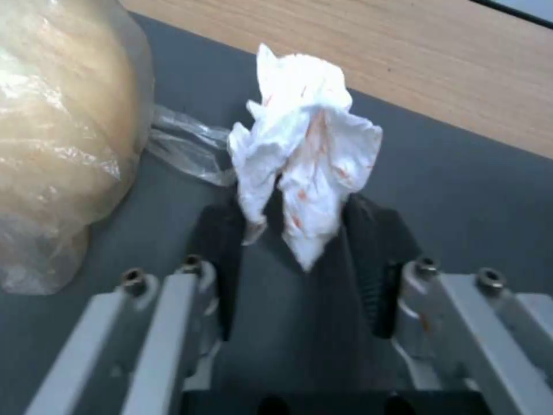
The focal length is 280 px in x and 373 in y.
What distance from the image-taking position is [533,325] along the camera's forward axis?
0.062m

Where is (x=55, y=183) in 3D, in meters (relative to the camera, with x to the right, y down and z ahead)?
(-0.073, -0.006, 0.091)

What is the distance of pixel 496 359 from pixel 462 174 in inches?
5.64

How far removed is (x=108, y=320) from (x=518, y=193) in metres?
0.223

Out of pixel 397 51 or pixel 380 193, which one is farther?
pixel 397 51

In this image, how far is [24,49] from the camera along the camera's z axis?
8.3 cm

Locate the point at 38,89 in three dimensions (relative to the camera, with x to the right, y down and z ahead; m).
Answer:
(-0.073, -0.027, 0.085)

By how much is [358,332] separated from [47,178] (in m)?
0.124

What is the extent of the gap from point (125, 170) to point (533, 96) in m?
0.331

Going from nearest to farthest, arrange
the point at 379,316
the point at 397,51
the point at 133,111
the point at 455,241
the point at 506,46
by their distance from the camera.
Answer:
the point at 379,316, the point at 133,111, the point at 455,241, the point at 397,51, the point at 506,46

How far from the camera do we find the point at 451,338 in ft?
0.211

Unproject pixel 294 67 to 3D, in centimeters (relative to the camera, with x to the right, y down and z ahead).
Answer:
(0.7, -4.1, 11.1)

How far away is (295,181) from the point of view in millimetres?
108

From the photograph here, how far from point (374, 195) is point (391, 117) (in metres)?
0.058

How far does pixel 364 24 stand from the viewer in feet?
0.794

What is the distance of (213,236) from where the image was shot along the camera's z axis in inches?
3.58

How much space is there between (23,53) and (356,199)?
0.114 metres

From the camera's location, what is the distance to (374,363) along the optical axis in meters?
0.118

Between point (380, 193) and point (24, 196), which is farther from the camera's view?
point (380, 193)

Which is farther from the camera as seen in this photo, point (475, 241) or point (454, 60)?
point (454, 60)

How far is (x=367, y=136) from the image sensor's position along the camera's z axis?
102mm

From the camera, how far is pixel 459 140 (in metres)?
0.188

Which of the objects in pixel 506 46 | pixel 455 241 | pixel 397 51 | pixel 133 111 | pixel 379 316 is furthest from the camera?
pixel 506 46
